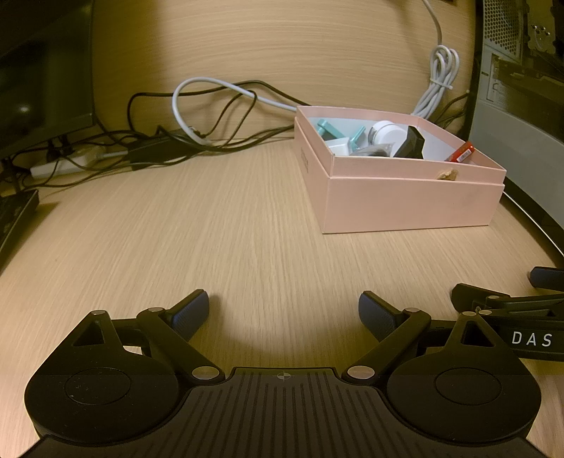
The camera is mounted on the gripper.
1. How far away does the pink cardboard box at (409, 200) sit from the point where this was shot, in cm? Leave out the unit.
20.0
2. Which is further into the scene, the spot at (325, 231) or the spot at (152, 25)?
spot at (152, 25)
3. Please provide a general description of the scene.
A black gripper extends over a light wood-grain table, with a pink open-topped box of assorted small items standing towards the back right. Part of a dark monitor is visible on the left, and a computer-like metal case stands on the right. Black and white cables run along the back of the table in front of a wooden panel.
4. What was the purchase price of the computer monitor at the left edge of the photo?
The photo cannot show its price.
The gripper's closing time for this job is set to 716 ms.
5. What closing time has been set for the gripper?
716 ms.
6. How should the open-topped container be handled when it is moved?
Keep it level and grip it gently.
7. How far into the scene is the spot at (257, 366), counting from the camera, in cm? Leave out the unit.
12.7
